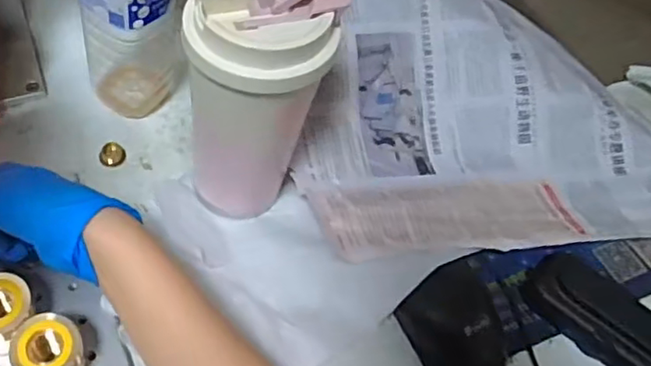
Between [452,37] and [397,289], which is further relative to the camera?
[452,37]

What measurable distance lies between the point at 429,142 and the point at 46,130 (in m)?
0.314

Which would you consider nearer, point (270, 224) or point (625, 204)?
point (270, 224)

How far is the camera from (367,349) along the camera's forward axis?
1.380 feet

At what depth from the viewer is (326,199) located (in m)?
0.451

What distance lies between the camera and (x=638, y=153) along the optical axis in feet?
1.853

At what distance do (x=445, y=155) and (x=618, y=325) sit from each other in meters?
0.164

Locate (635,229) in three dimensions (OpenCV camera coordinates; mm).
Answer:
(228, 33, 512)

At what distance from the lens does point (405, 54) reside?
1.675ft

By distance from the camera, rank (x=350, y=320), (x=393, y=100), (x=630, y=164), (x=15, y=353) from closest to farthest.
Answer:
(x=15, y=353), (x=350, y=320), (x=393, y=100), (x=630, y=164)

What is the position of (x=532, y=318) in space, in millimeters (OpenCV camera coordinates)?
(140, 94, 467)

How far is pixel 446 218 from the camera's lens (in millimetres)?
476

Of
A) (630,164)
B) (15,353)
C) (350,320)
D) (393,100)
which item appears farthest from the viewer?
(630,164)

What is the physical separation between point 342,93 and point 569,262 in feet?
0.665

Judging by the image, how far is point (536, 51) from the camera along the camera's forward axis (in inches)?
21.84

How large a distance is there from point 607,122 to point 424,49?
6.70 inches

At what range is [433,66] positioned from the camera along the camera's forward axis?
51.9cm

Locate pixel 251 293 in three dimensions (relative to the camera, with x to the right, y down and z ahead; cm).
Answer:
(-5.3, 7.6, 42.3)

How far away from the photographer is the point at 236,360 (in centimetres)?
33.5

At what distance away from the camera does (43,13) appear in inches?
21.56

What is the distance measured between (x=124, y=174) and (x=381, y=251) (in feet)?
0.661

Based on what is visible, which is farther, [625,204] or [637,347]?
[625,204]

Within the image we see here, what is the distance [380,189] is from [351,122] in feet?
0.194
